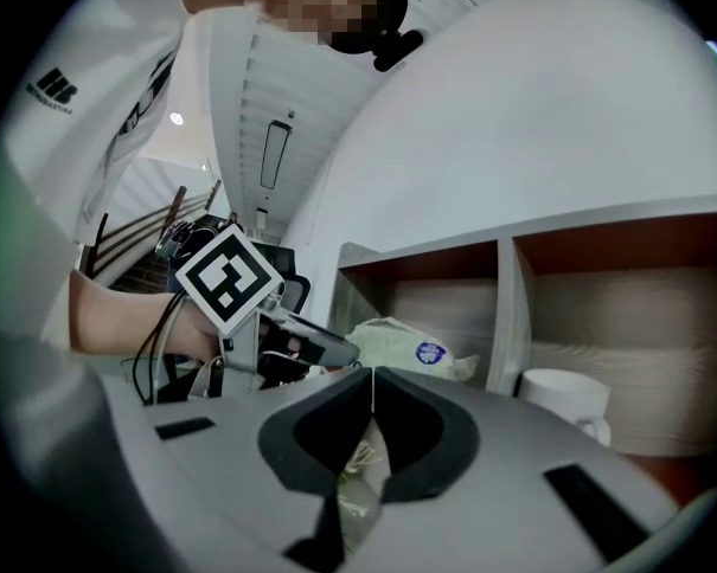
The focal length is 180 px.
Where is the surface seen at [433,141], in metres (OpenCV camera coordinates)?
(0.195, -0.389, 0.371)

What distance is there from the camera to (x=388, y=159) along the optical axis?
22.10 inches

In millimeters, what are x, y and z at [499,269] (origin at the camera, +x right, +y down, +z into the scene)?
(106, -12, 112)

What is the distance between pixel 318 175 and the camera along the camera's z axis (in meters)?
2.003

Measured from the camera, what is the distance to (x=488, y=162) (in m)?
0.236

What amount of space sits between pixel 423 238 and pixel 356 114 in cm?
191.3

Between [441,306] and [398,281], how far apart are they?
128mm

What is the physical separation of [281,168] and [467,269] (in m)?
3.044

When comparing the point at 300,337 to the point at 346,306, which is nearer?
the point at 300,337

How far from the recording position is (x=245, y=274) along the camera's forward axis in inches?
5.00

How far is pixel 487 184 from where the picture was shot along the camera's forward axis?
23.9cm

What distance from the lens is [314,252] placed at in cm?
113.2

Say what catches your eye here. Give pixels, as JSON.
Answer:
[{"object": "white mug", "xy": [564, 400]}, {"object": "pack", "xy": [404, 346]}]

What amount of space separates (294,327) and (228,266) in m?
0.075

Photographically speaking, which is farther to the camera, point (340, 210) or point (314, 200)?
point (314, 200)

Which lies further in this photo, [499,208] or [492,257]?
[499,208]

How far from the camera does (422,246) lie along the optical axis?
186 mm

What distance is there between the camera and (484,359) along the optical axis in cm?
21.4
